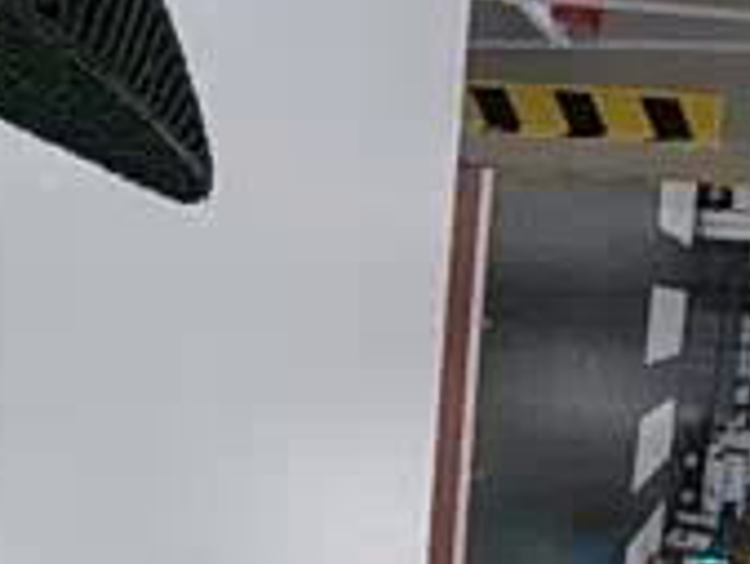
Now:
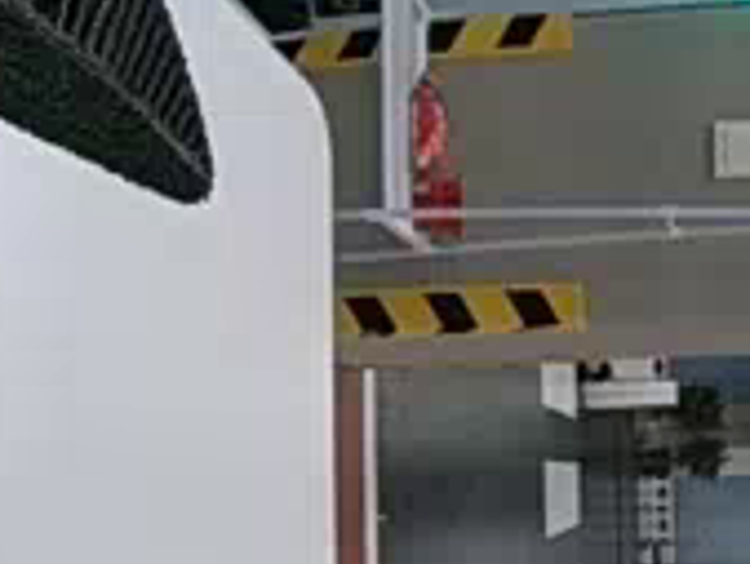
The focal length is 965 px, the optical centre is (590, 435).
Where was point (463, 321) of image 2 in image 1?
[592, 126]
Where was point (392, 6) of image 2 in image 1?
out of view
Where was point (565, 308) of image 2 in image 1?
[701, 122]
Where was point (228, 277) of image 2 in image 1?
[350, 17]
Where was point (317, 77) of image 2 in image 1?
out of view
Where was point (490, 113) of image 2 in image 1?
out of view
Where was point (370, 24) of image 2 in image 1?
out of view
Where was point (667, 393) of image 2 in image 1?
out of view
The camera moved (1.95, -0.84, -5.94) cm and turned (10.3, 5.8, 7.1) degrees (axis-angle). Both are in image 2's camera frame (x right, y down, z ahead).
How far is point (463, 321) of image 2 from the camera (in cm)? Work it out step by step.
Same point in image 1: (592, 126)
Lens distortion: small
With the camera's turn undone = (592, 126) rotated by (-10.3, -5.8, -7.1) degrees = (469, 315)
Parallax in x = 469 - 463 = 6 px, too small to triangulate
Depth by eye ~ 220.9 cm
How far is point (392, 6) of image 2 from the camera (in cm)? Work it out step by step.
Same point in image 1: out of view, so can't triangulate
Depth by eye ~ 189.8 cm
